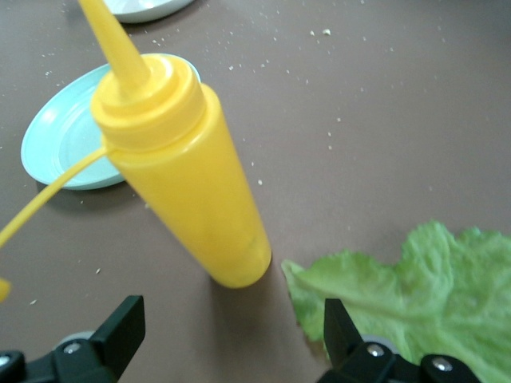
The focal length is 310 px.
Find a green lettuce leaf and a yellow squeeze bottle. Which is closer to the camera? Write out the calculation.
Green lettuce leaf: at (441, 301), depth: about 17.1 cm
Yellow squeeze bottle: at (168, 141), depth: about 10.1 cm
Comparison: 10.1 < 17.1
Answer: yellow squeeze bottle
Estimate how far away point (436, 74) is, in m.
0.29
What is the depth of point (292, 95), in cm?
31.8
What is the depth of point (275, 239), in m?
0.23
